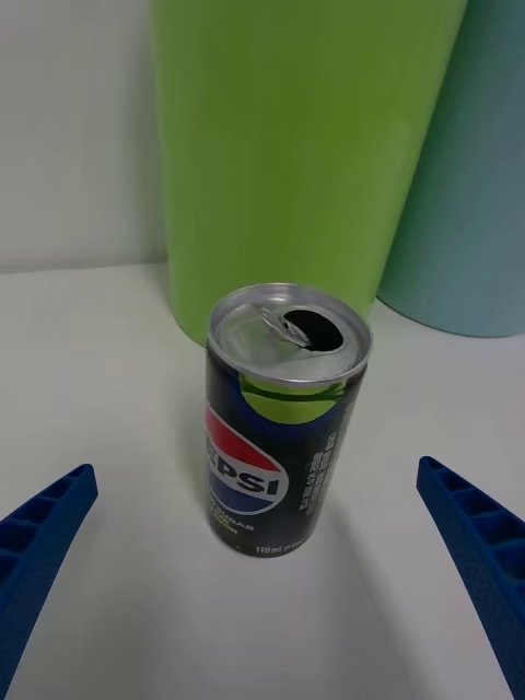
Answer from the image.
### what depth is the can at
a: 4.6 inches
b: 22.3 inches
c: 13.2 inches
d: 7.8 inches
a: 4.6 inches

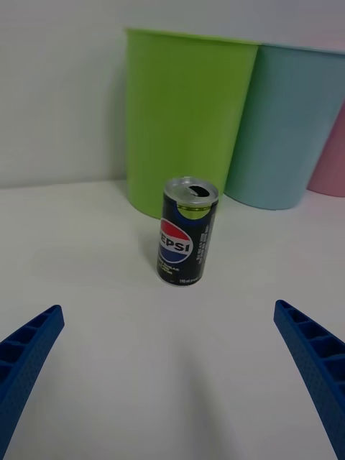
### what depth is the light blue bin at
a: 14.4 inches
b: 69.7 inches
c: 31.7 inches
a: 14.4 inches

